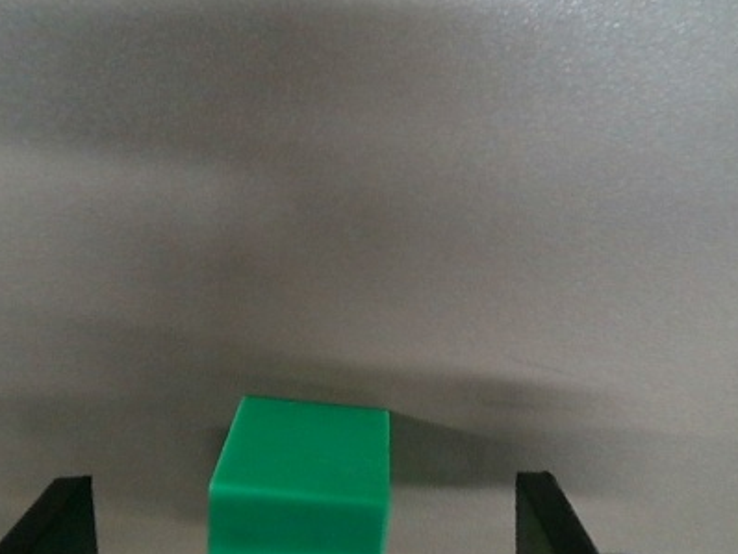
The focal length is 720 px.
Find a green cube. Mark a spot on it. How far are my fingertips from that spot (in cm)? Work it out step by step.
Where the fingertips would meet: pixel (306, 486), depth ≈ 16.4 cm
Green cube: pixel (301, 480), depth ≈ 14.2 cm
Ahead = object depth − fingertip depth = 14.2 − 16.4 = -2.2 cm
Right of the fingertips ≈ 0.0 cm
Down from the fingertips ≈ -0.9 cm
Distance = √(ahead² + right² + down²) = √((-2.2)² + 0.0² + (-0.9)²) = 2.4 cm
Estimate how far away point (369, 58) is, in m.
0.146
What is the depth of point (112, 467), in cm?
17.8
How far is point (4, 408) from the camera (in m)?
0.174
